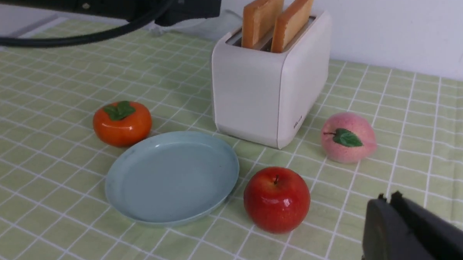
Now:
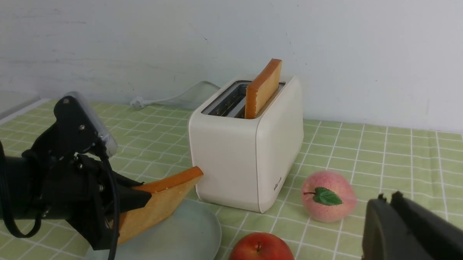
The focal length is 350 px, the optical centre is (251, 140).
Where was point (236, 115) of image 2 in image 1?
[262, 48]
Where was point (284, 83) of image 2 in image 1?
[314, 17]
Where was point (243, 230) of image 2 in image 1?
[260, 164]
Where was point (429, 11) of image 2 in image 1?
out of view
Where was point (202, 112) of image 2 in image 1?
[226, 42]
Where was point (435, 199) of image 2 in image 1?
[456, 150]
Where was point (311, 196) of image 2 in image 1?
[331, 136]
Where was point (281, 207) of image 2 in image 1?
[298, 145]
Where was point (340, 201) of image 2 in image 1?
[360, 144]
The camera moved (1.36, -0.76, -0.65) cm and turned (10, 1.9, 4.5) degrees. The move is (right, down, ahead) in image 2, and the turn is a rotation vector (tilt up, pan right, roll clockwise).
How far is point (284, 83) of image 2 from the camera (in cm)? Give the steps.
Match in image 1: (314, 17)
Lens distortion: small
With the camera's turn undone = (314, 17) rotated by (-10, -1.9, -4.5) degrees = (293, 79)
Parallax in x = 293 − 284 = 9 px, too small to triangulate
Depth by eye ≈ 59.5 cm
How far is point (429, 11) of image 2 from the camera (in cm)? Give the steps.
Match in image 1: out of view, so can't triangulate
Depth by eye ≈ 65.2 cm
